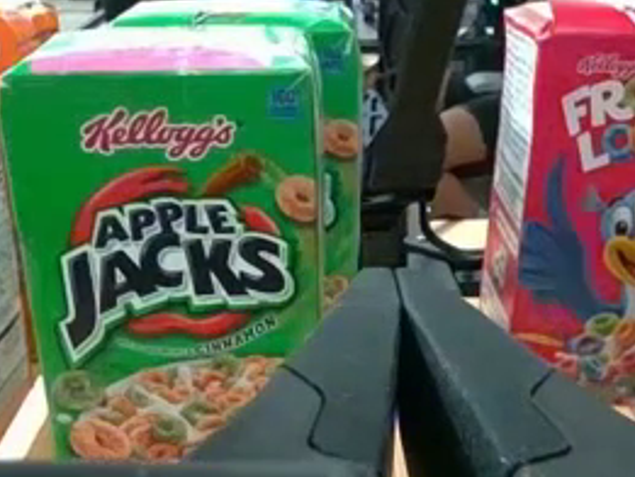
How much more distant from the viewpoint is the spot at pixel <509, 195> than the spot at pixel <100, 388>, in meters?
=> 0.037 metres.
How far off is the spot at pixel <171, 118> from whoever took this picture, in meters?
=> 0.176 metres.
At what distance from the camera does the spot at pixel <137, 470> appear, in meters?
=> 0.036 metres.
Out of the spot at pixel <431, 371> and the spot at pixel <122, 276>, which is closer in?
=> The spot at pixel <431, 371>.
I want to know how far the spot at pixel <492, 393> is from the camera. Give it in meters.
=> 0.071 metres.
